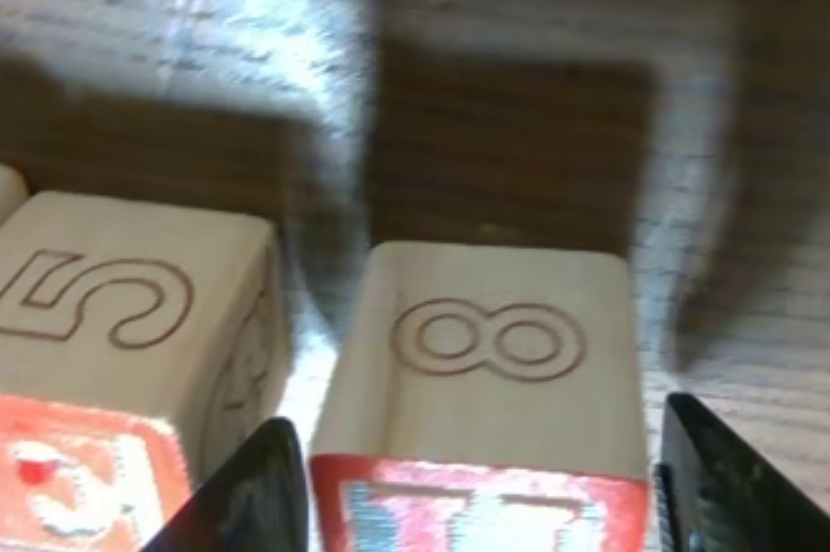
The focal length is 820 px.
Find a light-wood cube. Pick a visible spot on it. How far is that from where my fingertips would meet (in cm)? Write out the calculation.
Where the fingertips would meet: pixel (457, 475), depth ≈ 9.5 cm
Light-wood cube: pixel (480, 467), depth ≈ 7.2 cm
Ahead = object depth - fingertip depth = 7.2 - 9.5 = -2.3 cm
Right of the fingertips ≈ 0.2 cm
Down from the fingertips ≈ -0.9 cm
Distance = sqrt(ahead^2 + right^2 + down^2) = sqrt((-2.3)^2 + 0.2^2 + (-0.9)^2) = 2.5 cm
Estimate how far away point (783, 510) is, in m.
0.066
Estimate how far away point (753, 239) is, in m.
0.090
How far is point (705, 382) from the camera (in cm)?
10.3
